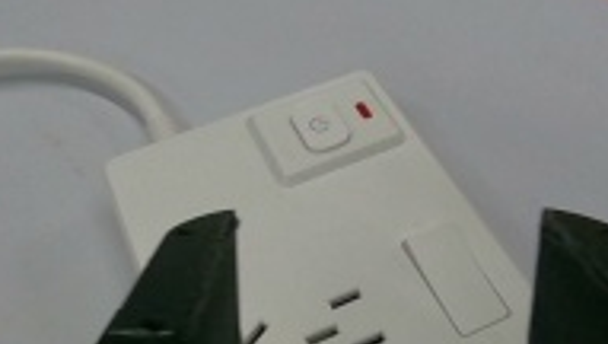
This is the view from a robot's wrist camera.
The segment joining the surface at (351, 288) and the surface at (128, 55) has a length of 5.6 inches.
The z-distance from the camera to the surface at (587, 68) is 9.7 inches.
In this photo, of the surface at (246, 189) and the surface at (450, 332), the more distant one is the surface at (246, 189).
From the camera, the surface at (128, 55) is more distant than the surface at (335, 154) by 2.9 inches.
